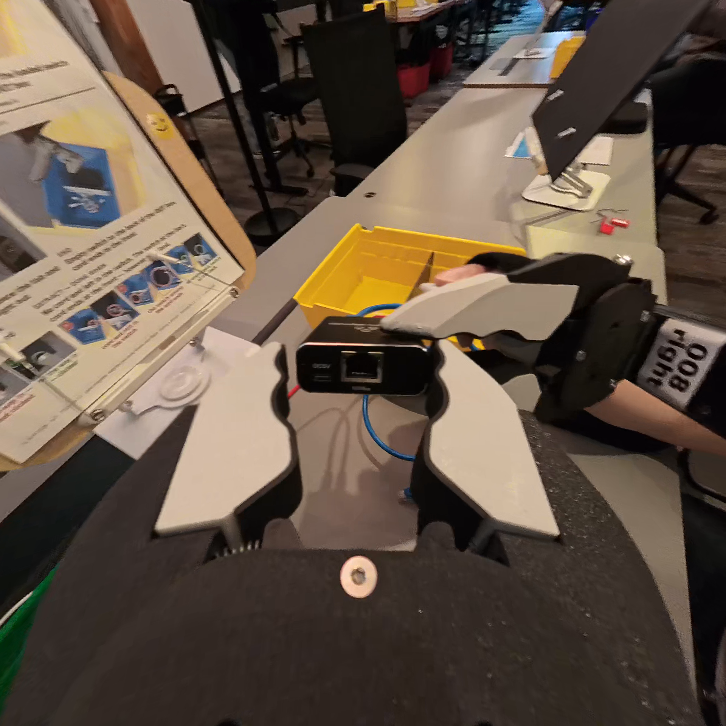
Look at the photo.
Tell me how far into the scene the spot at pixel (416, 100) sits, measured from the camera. about 377.7 centimetres
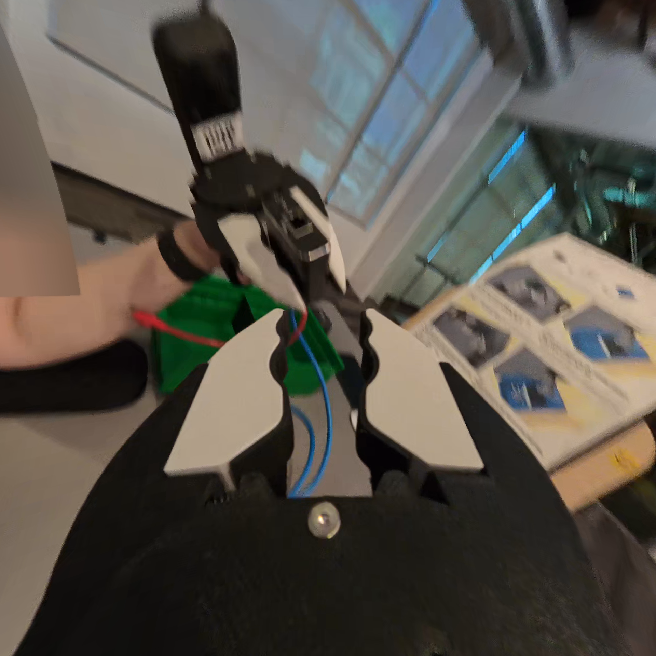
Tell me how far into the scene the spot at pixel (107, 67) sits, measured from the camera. about 187.4 centimetres
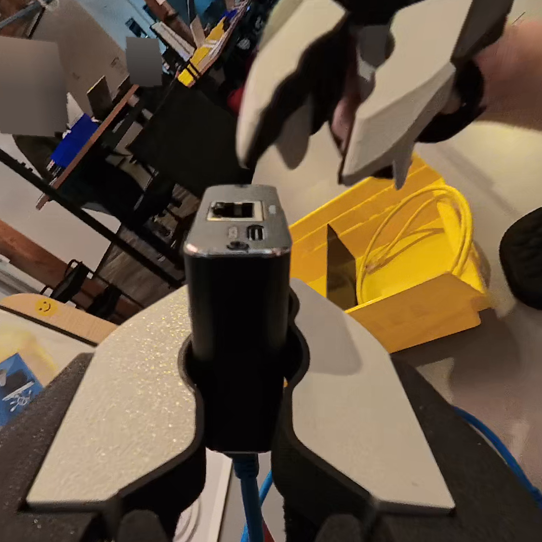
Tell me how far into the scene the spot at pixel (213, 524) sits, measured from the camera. about 44.4 centimetres
